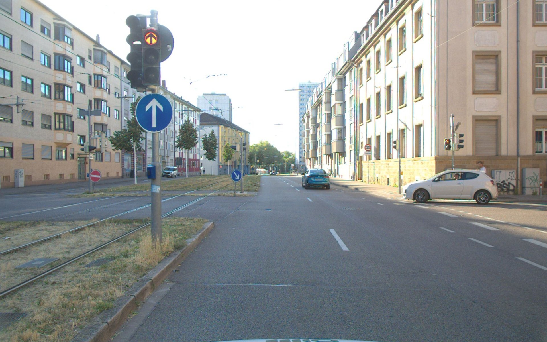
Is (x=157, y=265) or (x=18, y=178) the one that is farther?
(x=18, y=178)

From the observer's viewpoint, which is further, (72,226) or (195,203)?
(195,203)

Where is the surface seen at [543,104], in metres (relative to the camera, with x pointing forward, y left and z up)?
(25.26, -14.59, 3.32)

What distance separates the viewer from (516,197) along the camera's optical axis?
75.0 feet

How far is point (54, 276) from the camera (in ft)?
20.0

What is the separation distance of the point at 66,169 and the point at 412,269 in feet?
152

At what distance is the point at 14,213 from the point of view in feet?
49.2

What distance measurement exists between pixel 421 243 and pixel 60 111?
43461mm

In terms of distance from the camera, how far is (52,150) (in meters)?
44.1

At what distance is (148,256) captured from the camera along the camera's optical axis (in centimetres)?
679

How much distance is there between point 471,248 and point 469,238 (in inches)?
50.4

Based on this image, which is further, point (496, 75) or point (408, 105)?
point (408, 105)

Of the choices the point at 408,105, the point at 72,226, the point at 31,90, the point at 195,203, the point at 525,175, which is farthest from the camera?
the point at 31,90

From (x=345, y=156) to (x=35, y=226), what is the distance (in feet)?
144

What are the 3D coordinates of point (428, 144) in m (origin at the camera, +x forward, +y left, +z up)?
(26.30, -8.60, 1.28)

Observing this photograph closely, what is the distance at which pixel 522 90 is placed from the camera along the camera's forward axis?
992 inches

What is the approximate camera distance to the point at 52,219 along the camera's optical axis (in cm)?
1318

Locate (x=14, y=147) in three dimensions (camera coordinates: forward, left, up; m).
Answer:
(37.58, 21.54, 1.62)

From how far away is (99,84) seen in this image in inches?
2249

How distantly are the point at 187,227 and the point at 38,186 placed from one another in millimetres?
35852

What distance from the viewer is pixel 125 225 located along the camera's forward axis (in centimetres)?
1137

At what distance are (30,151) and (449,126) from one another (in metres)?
34.5

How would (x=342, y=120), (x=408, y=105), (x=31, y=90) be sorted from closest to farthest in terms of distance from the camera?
(x=408, y=105), (x=31, y=90), (x=342, y=120)
